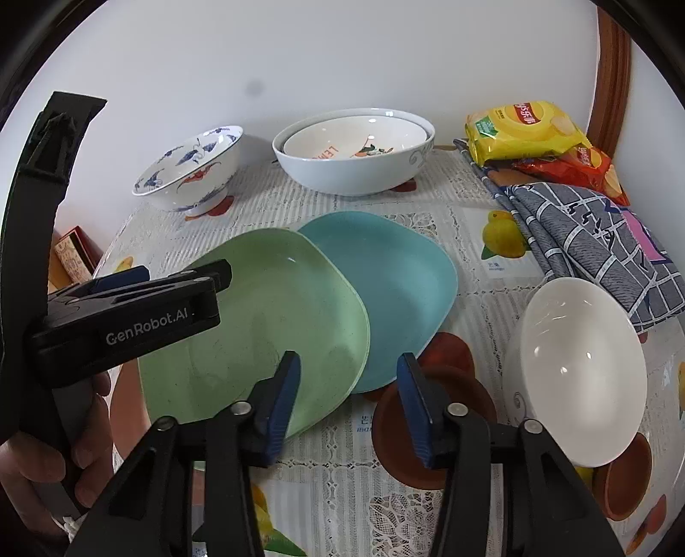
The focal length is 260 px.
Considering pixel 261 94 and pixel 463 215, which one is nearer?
pixel 463 215

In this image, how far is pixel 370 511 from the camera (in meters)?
0.119

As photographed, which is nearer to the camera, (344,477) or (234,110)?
(344,477)

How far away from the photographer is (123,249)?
308 millimetres

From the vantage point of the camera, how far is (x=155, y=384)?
4.89 inches

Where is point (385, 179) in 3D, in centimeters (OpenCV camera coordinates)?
(3.7, -11.3, 24.7)

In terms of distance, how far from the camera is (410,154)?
8.88 inches

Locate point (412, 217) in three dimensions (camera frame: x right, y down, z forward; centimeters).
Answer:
(6.4, -7.4, 25.0)

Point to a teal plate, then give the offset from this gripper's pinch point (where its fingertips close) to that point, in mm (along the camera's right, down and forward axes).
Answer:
[394, 291], offset (36, -37, 77)

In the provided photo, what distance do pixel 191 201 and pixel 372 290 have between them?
25.0cm

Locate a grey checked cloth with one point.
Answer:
(591, 240)

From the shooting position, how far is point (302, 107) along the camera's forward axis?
1.097 ft

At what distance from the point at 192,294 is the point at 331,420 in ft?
0.383

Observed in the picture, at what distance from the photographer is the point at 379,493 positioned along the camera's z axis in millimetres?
126

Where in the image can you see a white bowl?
[582, 364]

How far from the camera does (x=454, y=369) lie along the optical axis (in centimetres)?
14.1

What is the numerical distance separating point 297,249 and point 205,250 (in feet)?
0.546

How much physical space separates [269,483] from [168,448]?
114 millimetres

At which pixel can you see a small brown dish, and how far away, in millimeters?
(398, 433), 131 millimeters

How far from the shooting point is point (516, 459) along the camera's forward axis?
0.184ft

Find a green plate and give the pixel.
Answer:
(274, 317)

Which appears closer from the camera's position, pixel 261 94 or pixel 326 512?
pixel 326 512
